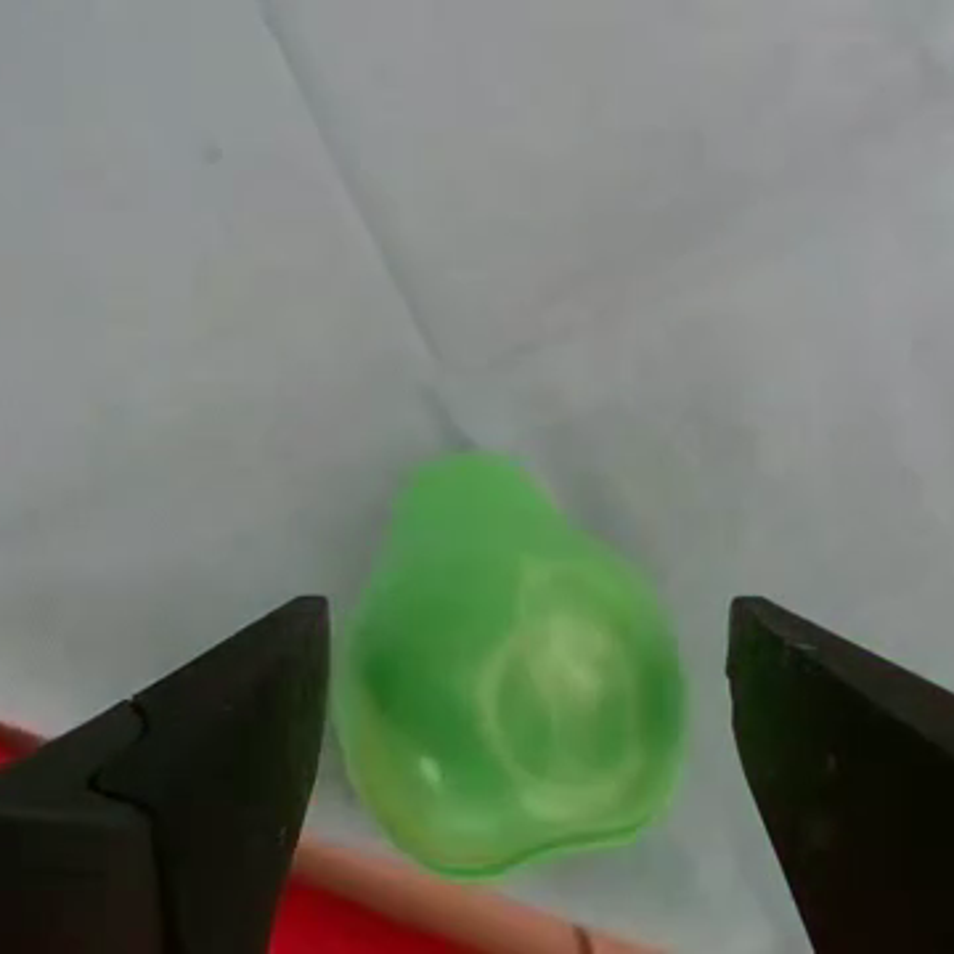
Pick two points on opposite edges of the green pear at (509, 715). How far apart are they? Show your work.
True size ≈ 5.8 cm
Edge pixels: (444, 458), (546, 856)
Apparent size = √((546 − 444)² + (856 − 458)²) = 411 px
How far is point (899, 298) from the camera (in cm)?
14.6
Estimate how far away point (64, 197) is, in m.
0.145
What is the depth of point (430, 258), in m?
0.146
